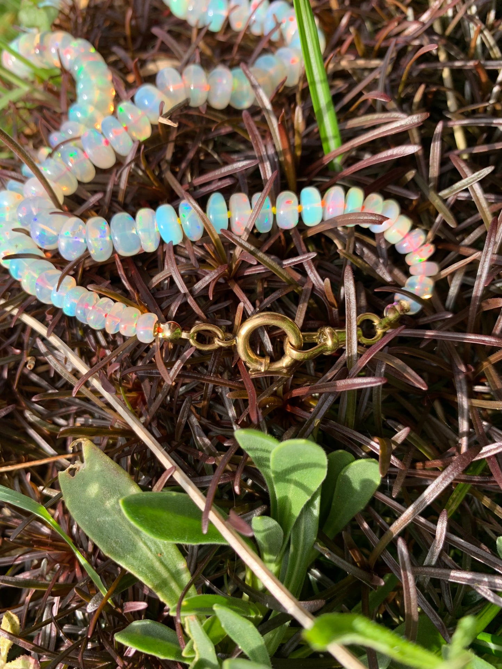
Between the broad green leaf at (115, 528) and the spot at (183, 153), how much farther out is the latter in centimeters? 2.7
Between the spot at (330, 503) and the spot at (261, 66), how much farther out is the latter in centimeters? 2.7
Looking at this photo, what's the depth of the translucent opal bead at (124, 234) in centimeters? 11.8
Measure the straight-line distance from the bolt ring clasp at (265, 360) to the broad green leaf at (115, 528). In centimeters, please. 3.3
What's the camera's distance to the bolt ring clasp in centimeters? 10.6
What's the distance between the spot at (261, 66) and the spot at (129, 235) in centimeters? 4.2
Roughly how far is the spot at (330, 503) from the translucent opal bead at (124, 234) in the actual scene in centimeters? 5.5
